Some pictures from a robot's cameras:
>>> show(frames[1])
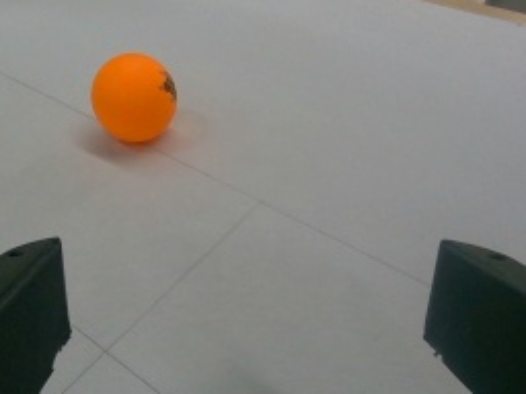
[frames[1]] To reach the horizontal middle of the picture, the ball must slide right.
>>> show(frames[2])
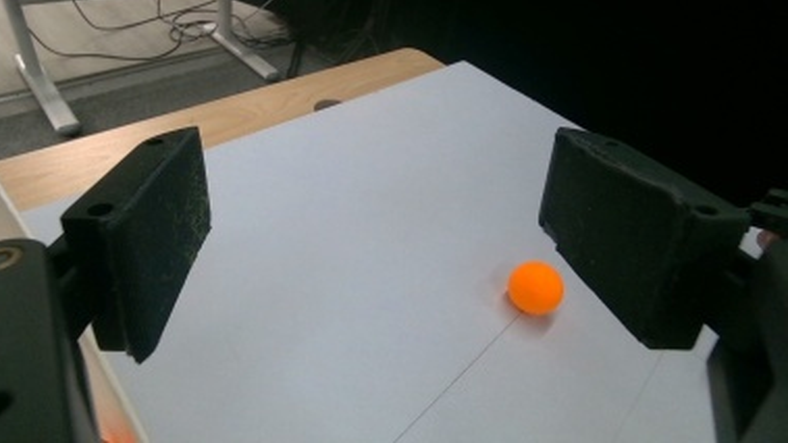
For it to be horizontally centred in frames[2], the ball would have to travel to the left.
